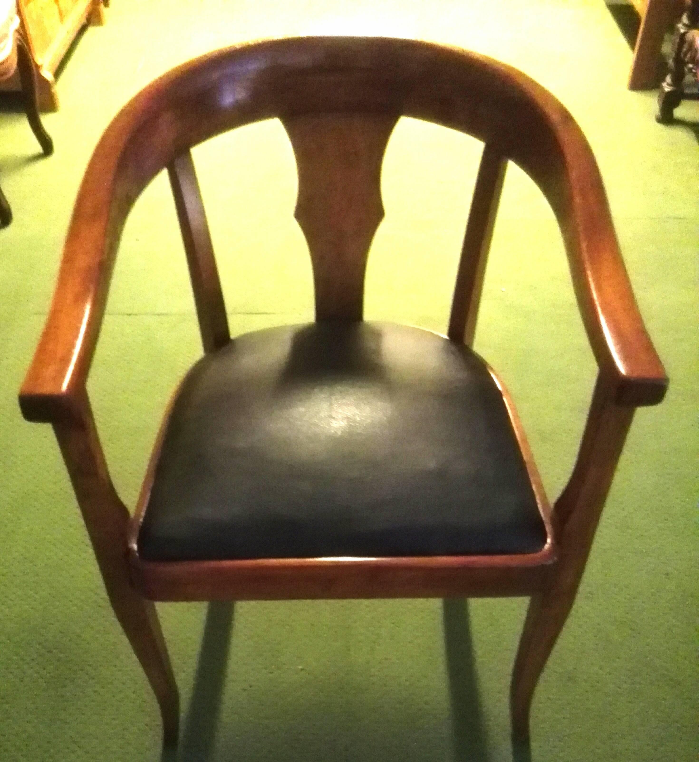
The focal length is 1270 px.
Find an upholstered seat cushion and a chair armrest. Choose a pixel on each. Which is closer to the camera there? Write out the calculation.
Upholstered seat cushion: pixel (340, 450), depth ≈ 147.2 cm
Chair armrest: pixel (609, 296), depth ≈ 130.0 cm
Compare the depths: 130.0 < 147.2
Answer: chair armrest
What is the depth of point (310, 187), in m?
1.604
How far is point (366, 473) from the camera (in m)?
1.447
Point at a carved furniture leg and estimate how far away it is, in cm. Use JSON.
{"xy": [114, 559], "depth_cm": 140.4}
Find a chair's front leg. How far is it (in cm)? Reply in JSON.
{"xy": [571, 545], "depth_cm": 139.5}
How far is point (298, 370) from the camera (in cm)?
158.1
